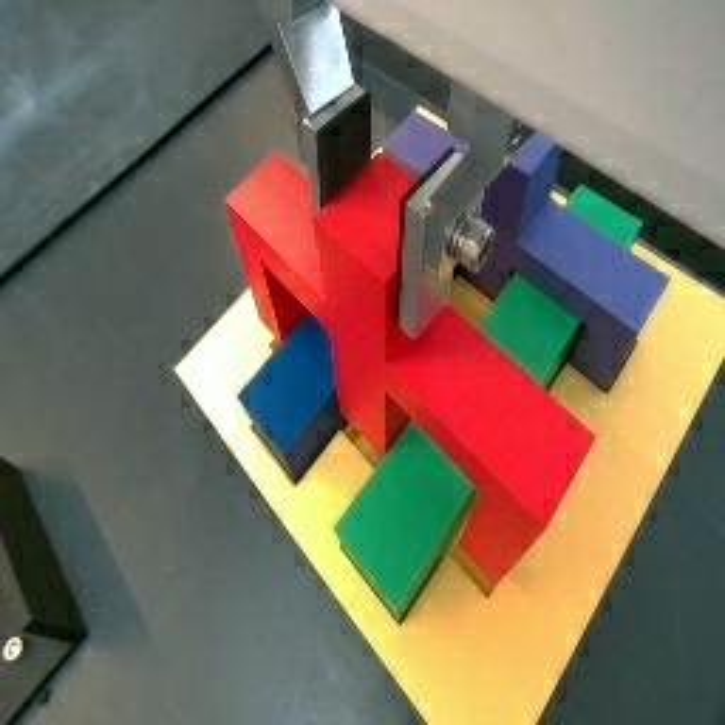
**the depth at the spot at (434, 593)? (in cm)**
20 centimeters.

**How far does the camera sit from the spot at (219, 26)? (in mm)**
455 millimeters.

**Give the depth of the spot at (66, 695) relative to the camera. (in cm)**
25 centimeters.

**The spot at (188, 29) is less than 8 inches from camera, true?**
No.

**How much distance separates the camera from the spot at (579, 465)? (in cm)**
14 centimeters.

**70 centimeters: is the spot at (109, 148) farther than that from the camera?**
No.

